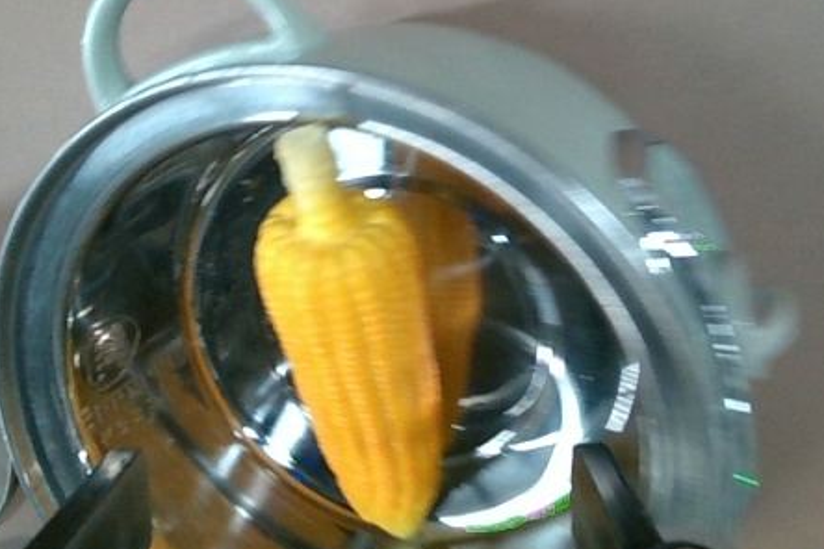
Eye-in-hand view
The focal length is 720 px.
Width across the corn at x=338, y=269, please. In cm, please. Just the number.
5.0

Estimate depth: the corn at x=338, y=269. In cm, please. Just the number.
22.2

